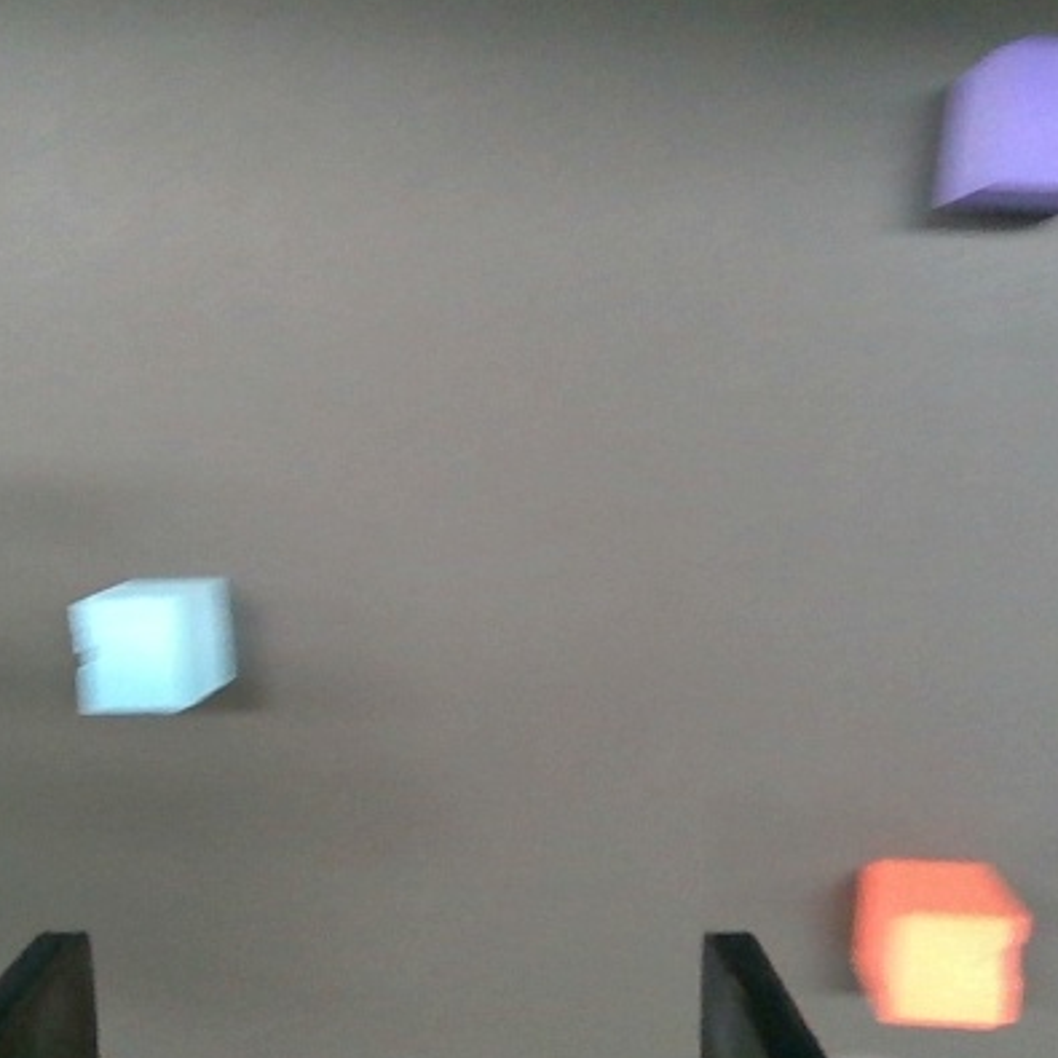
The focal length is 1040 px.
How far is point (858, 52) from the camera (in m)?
0.504
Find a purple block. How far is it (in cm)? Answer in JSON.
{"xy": [1056, 116], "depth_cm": 44.9}
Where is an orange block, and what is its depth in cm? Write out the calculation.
Position in the image: (941, 928)
Opposite edges: (942, 861), (942, 1027)
Apparent span = 1027 - 861 = 166 px
Real span ~ 8.8 cm
Distance from the camera = focal length * real span / apparent span = 1040 * 8.8 / 166 = 55.1 cm
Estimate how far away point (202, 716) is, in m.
0.623
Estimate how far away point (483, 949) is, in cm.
63.1
